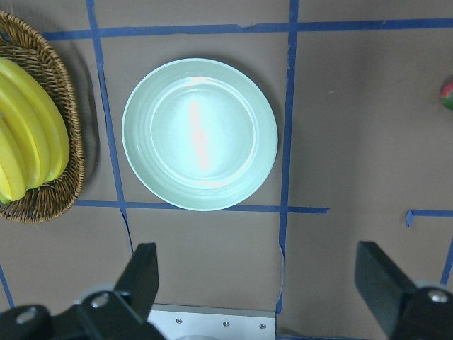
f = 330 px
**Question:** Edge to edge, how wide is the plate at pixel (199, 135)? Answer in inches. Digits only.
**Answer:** 7.7

